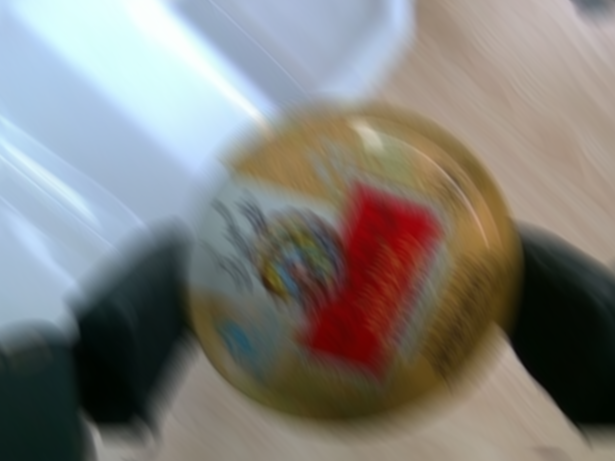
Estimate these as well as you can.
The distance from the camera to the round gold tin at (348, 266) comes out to 75 millimetres.
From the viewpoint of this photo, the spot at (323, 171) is 72 millimetres away.
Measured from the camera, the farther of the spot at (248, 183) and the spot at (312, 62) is the spot at (312, 62).
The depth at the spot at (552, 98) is 274 millimetres.
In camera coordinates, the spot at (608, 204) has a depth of 282 millimetres.
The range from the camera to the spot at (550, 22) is 272 millimetres.
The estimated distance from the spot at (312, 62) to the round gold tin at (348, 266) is 208 millimetres.
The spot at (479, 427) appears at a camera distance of 277 millimetres.
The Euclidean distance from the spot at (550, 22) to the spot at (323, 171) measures 284 millimetres.
